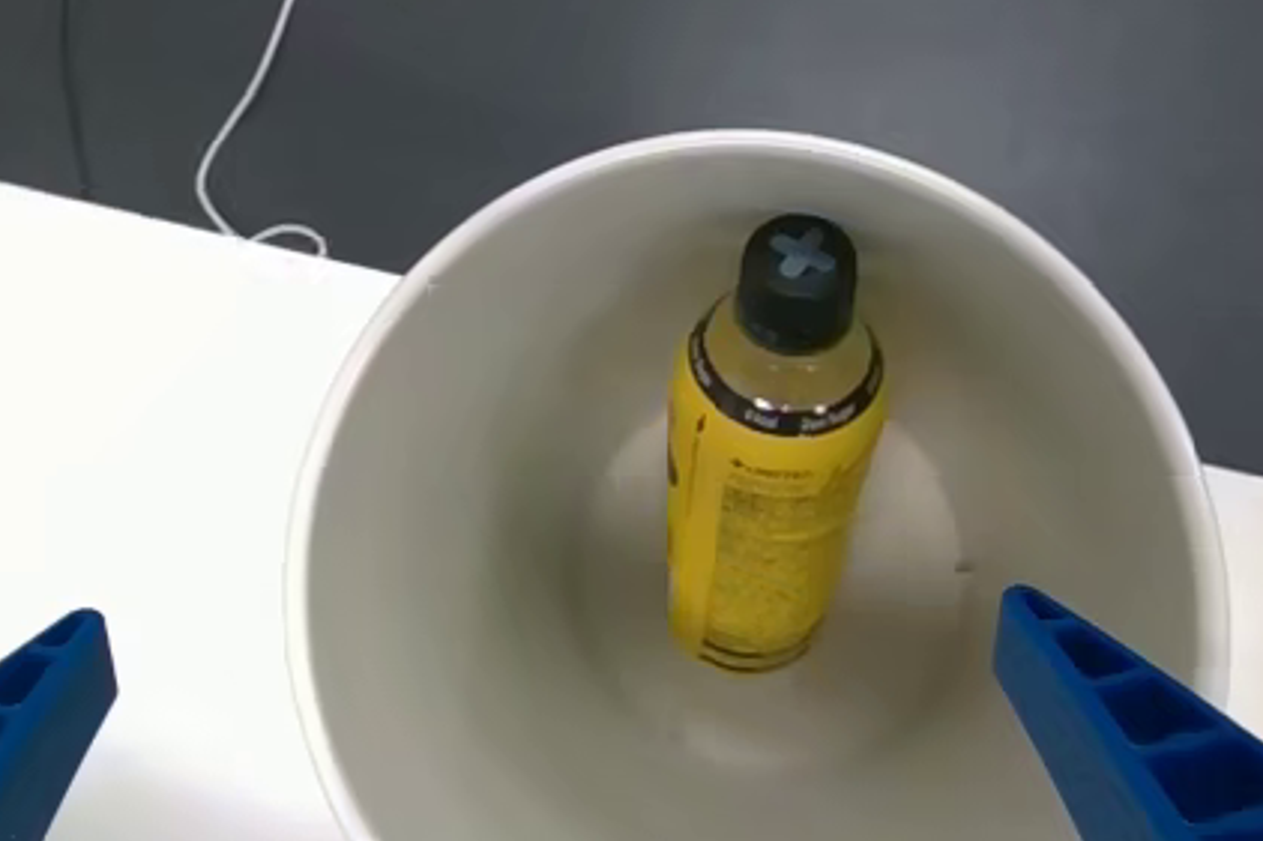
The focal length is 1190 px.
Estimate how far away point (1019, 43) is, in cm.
123.8
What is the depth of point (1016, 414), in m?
0.332
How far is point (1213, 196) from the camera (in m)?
1.159
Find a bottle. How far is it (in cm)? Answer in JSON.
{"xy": [779, 414], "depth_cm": 31.7}
